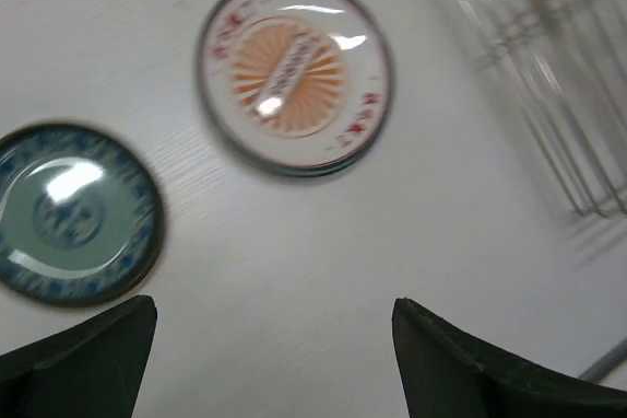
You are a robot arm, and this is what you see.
With the blue plate at pixel (x=66, y=210) as the goal, is the required motion of the orange sunburst to the left or to the right in the image?
left
Judging by the image, which way, down or up, should the blue plate at pixel (x=66, y=210) go to reach the orange sunburst?
up
